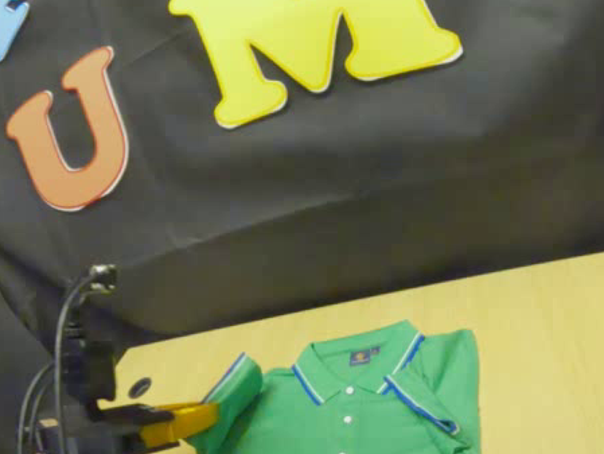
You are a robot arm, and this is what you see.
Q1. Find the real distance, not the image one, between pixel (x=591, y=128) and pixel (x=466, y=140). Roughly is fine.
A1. Close to 18 cm.

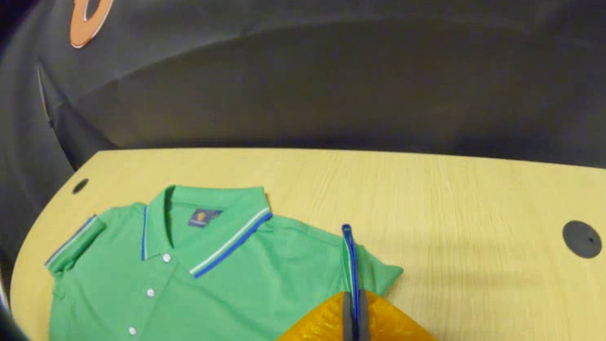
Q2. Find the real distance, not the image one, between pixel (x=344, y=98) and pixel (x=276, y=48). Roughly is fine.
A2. Close to 11 cm.

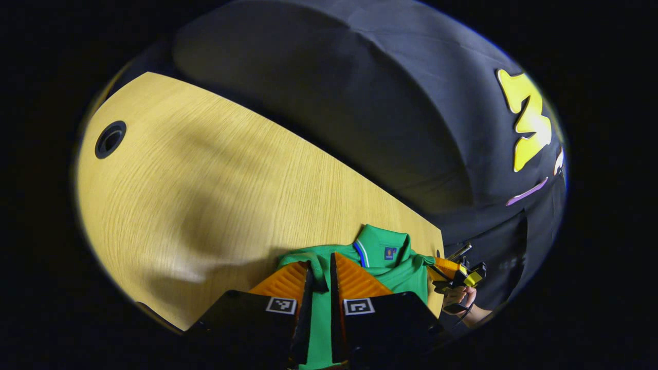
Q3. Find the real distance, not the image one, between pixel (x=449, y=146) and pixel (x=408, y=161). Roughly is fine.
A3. Close to 8 cm.

